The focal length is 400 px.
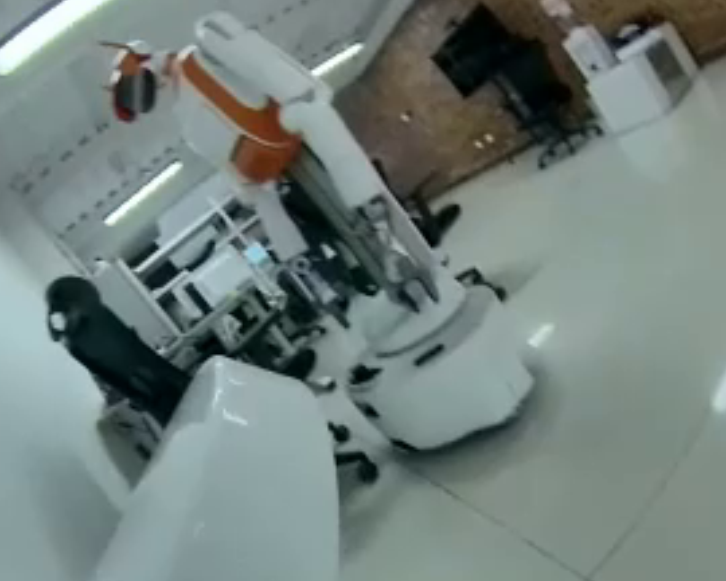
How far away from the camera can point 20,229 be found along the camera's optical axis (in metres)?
2.610

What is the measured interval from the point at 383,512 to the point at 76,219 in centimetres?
484.5

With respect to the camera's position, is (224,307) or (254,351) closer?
(254,351)

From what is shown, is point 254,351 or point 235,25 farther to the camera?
point 254,351

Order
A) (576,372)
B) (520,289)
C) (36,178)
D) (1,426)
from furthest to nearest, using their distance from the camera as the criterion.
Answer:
(36,178) → (520,289) → (576,372) → (1,426)

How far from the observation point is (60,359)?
66.90 inches

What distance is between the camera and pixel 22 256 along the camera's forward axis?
99.38 inches

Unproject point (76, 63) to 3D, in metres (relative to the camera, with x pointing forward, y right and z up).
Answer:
(2.486, -1.936, 1.874)

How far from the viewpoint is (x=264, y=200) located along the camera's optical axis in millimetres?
1409

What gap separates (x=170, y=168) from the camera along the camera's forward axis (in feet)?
14.887

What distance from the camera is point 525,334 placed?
1616 millimetres

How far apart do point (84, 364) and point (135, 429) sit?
89.5 cm

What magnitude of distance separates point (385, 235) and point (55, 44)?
2.677 m

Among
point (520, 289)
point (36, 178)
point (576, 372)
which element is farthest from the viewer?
point (36, 178)

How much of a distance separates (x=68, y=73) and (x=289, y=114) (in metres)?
2.759

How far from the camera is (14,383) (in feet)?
3.500

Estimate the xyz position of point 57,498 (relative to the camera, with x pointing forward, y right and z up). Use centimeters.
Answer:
(81.9, -84.0, -58.0)

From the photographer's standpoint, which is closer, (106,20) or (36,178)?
(106,20)

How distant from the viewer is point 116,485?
1.260 metres

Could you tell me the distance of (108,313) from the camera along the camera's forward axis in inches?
36.24

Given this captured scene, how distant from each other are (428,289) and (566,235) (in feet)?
4.954

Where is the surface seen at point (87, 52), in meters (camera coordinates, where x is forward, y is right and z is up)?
(2.506, -1.849, 1.947)

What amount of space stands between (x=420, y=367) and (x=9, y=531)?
1106 millimetres
